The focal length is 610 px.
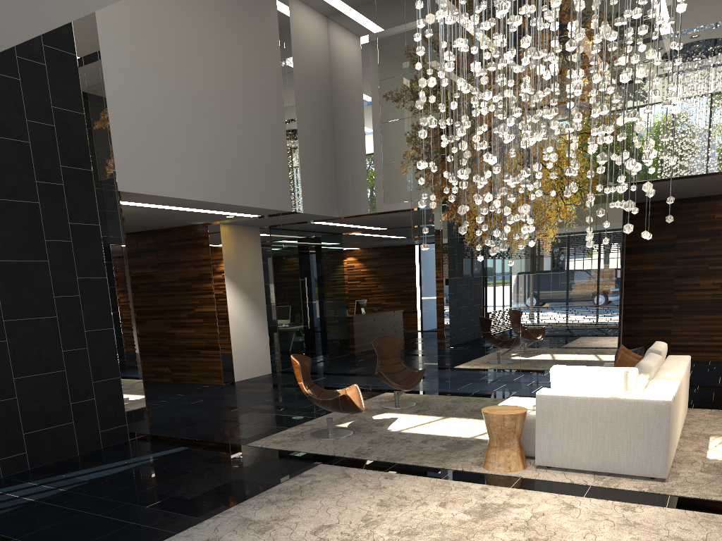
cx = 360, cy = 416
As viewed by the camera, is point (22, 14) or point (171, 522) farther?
point (171, 522)

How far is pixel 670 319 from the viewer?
1091 centimetres

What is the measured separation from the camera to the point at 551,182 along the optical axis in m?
7.87

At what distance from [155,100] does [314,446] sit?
178 inches

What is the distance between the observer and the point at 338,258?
45.5 ft

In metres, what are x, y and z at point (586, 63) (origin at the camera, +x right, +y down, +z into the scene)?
(2.74, -4.30, 7.39)

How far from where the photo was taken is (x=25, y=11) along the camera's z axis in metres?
2.47

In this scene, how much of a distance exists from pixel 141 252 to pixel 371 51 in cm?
533

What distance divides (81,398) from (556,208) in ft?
20.5

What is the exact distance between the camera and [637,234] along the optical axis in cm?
1090

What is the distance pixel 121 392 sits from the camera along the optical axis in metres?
6.99

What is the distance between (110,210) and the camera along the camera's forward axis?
6.71 m

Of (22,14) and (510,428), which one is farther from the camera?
(510,428)

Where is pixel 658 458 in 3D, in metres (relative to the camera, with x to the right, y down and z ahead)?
(2.31, 0.33, 4.74)

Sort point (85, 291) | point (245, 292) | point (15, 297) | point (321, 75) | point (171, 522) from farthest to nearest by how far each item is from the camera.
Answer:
1. point (245, 292)
2. point (321, 75)
3. point (85, 291)
4. point (15, 297)
5. point (171, 522)

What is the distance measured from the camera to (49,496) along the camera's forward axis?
5.22 meters

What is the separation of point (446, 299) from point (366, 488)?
568cm

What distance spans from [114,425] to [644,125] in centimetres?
771

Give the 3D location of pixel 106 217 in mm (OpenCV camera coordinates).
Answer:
(-2796, -2186, 6669)

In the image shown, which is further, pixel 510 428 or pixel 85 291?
pixel 85 291

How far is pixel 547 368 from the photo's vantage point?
9.31m

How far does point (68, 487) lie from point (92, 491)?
1.09 ft

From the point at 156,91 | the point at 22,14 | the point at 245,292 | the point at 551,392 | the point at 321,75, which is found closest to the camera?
the point at 22,14
